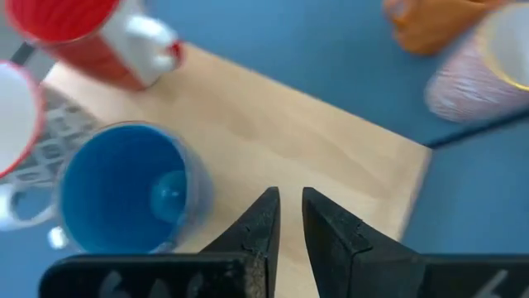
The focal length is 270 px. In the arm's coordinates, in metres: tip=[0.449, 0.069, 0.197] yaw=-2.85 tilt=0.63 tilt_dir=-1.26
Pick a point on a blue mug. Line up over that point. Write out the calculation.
Blue mug: at (124, 197)
Where the gripper would land: (279, 215)
Error right in the picture ≈ -0.127 m
Error up in the picture ≈ 0.012 m
Picture right, in the arm's axes = (cos(yaw), sin(yaw)) = (cos(-2.85), sin(-2.85)) = (-0.958, -0.287)
Picture up, in the arm's axes = (-sin(yaw), cos(yaw)) = (0.287, -0.958)
Move = error right × picture right + error up × picture up = -0.127 × (-0.958, -0.287) + 0.012 × (0.287, -0.958) = (0.125, 0.025) m
Target = tip + move = (0.449, 0.069) + (0.125, 0.025) = (0.574, 0.094) m
Length of the move = √(0.125² + 0.025²) = 0.127 m
Lined up before the move (within 0.02 m)? 0.127 ≥ 0.02, so no
